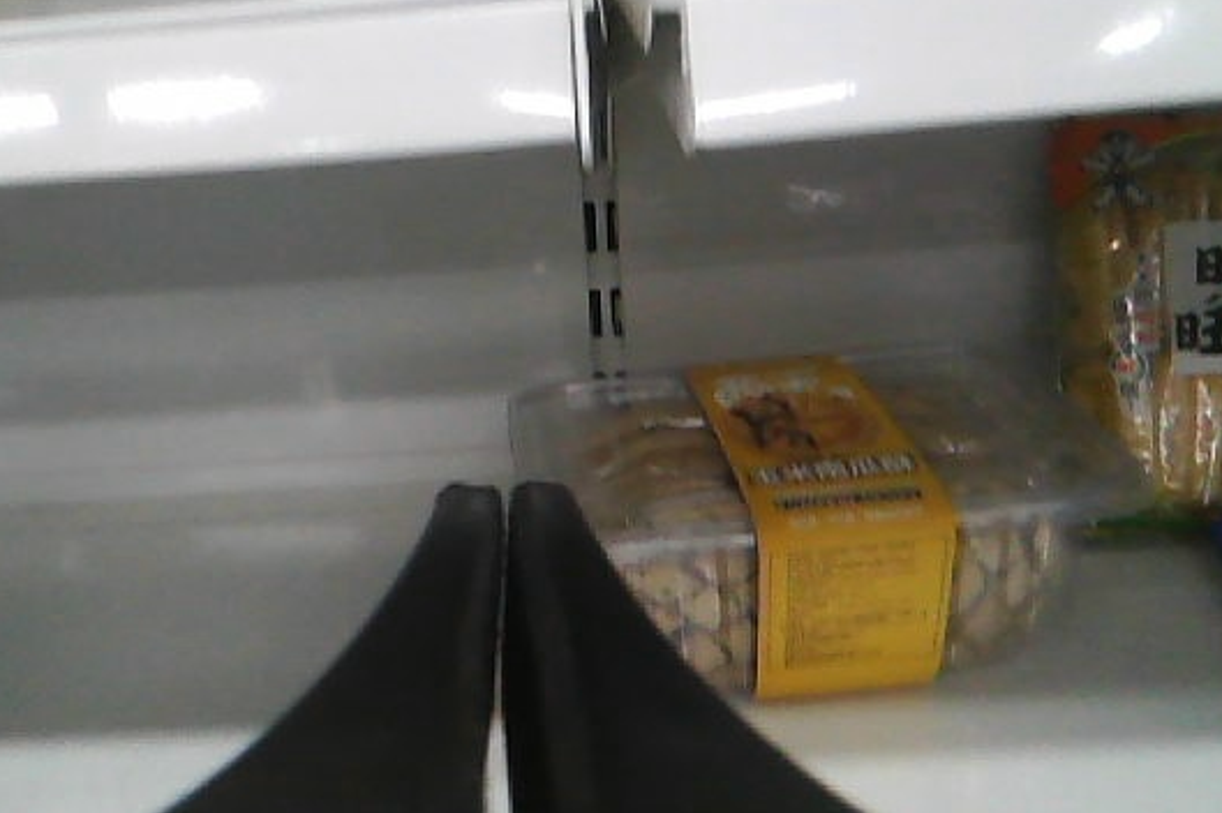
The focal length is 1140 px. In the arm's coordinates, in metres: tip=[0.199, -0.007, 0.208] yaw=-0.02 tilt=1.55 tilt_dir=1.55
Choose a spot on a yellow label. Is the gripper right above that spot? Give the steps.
Yellow label: pixel (848, 509)
Going straight down, the gripper lands: below the image
Error right in the image: about 0.115 m
Error up in the image: about 0.255 m
Image right, in the arm's axes = (cos(yaw), sin(yaw)) = (cos(-0.02), sin(-0.02)) = (1.000, -0.020)
Image up, in the arm's axes = (-sin(yaw), cos(yaw)) = (0.020, 1.000)
Move = error right * image right + error up * image up = 0.115 * (1.000, -0.020) + 0.255 * (0.020, 1.000) = (0.120, 0.253) m
Goal = tip + move = (0.199, -0.007) + (0.120, 0.253) = (0.319, 0.246) m
Distance to move = sqrt(0.120^2 + 0.253^2) = 0.280 m
Lined up (within 0.02 m)? 0.280 >= 0.02, so no
